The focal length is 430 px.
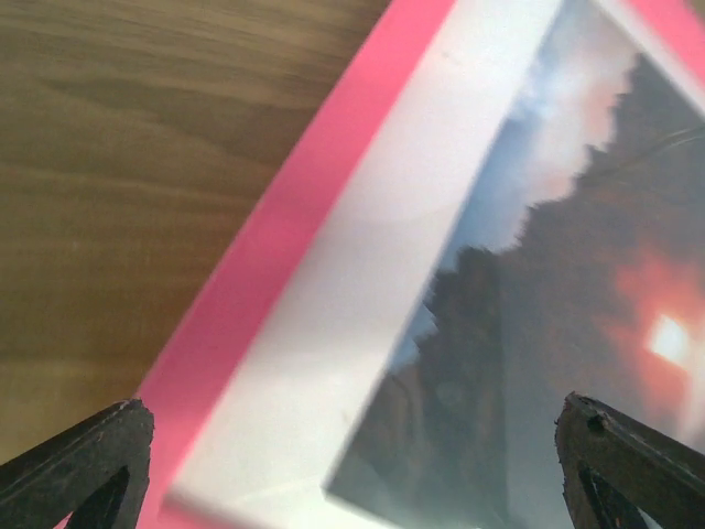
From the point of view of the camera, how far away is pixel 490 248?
185 mm

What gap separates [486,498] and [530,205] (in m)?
0.13

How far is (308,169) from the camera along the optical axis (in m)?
0.16

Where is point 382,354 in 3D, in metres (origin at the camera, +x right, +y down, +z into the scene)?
(0.012, 0.032, 0.161)

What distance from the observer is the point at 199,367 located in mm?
137

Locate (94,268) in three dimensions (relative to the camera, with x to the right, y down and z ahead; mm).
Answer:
(-77, 0, 129)

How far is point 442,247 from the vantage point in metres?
0.18

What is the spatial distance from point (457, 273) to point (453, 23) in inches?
4.36

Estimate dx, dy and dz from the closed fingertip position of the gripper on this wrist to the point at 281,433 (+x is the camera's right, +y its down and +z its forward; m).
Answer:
(-0.024, 0.021, 0.049)

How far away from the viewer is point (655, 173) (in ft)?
0.76

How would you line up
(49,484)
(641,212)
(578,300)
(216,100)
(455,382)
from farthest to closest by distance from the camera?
(641,212) → (578,300) → (455,382) → (216,100) → (49,484)

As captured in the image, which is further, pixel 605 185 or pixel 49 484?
pixel 605 185

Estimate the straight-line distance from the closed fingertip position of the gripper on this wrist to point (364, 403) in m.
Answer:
0.06

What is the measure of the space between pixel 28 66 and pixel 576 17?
0.792ft

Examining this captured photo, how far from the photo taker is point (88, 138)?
0.435 feet

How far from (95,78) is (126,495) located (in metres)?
0.12

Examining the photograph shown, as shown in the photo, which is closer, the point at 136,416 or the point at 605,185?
the point at 136,416

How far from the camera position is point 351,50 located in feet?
0.56

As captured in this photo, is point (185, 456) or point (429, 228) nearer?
point (185, 456)

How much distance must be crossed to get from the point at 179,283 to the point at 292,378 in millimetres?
49

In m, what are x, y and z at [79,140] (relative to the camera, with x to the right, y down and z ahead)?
(-0.083, -0.040, 0.132)

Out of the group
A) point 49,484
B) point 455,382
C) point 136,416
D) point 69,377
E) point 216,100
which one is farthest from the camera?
point 455,382

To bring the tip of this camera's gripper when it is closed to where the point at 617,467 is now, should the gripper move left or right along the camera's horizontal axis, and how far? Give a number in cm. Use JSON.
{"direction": "right", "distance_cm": 4.4}

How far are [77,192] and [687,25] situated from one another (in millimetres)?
333

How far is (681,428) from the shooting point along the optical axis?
21.8 centimetres

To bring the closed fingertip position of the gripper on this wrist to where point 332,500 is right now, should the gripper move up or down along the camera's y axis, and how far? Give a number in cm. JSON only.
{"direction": "down", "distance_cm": 4.6}

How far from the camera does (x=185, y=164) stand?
14.3 centimetres
